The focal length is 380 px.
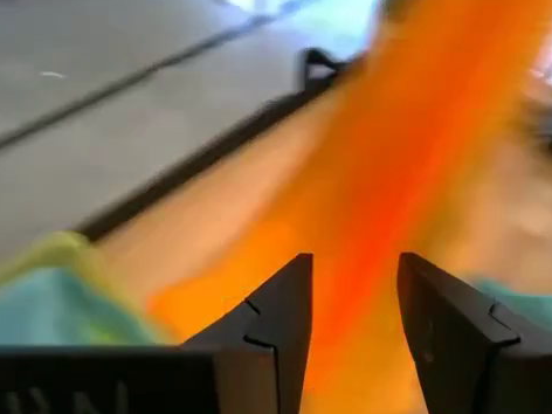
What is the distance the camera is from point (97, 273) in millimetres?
391

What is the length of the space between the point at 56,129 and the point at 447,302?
1.933 meters

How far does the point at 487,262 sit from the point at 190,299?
13.99 inches

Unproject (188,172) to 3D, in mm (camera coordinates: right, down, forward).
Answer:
(-110, -44, 501)

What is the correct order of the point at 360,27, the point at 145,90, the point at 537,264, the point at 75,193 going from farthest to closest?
the point at 360,27 → the point at 145,90 → the point at 75,193 → the point at 537,264

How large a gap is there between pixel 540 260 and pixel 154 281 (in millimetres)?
469

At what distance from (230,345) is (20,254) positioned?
39.9 centimetres

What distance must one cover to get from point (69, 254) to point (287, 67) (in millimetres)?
1819

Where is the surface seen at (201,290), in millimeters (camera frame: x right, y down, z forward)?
(-78, 90, 417)

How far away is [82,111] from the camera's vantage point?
178.1cm

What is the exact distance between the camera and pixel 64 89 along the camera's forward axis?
1.862 metres

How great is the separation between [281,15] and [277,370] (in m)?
2.532

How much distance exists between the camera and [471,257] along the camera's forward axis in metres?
0.448

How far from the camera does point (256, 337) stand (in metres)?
0.062

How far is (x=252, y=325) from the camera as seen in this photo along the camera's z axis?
6.6cm

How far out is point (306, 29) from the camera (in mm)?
2220

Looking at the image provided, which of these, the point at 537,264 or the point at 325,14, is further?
the point at 325,14

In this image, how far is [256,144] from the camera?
0.543 m

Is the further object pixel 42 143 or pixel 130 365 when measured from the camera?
pixel 42 143

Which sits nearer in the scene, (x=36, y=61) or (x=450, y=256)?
(x=450, y=256)

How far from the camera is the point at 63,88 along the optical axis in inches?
73.50

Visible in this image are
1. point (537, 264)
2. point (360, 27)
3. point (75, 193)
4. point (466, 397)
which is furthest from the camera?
point (360, 27)

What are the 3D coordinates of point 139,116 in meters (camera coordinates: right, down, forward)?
(-0.604, -0.408, 1.779)
